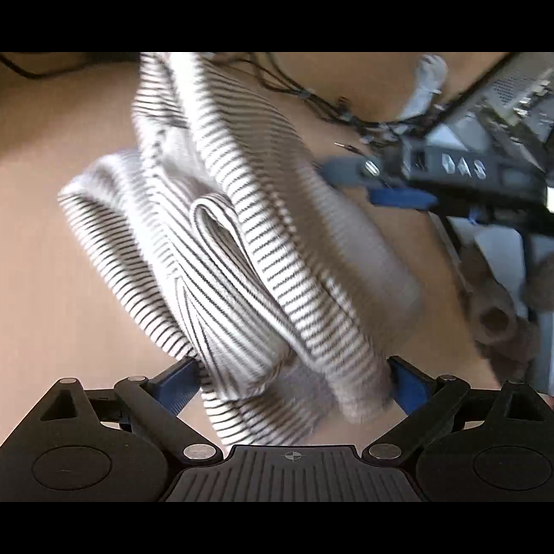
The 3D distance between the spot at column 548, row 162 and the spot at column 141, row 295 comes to 45.5 centimeters.
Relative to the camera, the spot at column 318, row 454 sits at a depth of 5.8 centimeters.
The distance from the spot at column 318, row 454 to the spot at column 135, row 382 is 6.3 centimeters.
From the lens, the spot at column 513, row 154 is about 30.5 centimeters away.
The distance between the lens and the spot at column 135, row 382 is 8.8 centimeters.
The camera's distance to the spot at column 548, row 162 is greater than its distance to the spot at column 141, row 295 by 11.6 centimeters.
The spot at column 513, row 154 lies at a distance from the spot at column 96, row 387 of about 50.7 centimeters.
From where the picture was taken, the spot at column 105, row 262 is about 14.0 centimeters away.
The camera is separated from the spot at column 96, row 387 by 13.2 centimeters.
